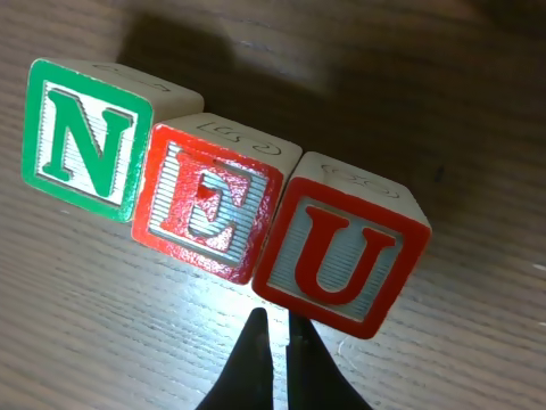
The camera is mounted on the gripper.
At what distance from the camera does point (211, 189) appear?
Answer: 7.8 centimetres.
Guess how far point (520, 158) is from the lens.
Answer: 9.3 centimetres.
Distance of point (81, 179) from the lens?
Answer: 8.3 centimetres.
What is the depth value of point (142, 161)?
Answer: 7.9 centimetres.
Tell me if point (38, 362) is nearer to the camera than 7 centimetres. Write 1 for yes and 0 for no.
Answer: 0
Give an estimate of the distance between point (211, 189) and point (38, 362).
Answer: 12.8 centimetres.
